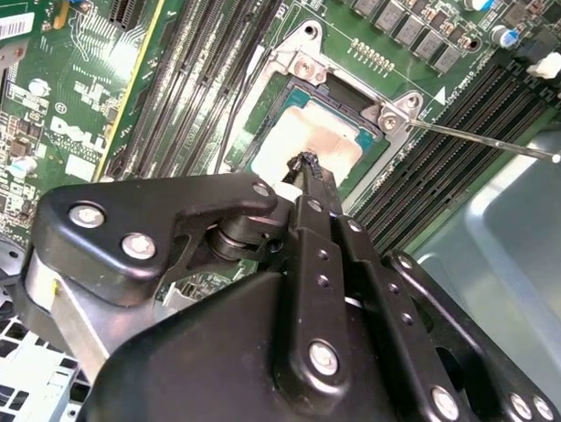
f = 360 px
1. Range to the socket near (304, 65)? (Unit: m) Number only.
0.151
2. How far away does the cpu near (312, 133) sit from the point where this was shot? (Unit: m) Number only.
0.167
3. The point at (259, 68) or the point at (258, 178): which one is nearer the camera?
point at (258, 178)
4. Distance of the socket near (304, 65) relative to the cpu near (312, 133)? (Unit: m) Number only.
0.030
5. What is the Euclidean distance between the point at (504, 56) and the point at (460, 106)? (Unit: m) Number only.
0.026
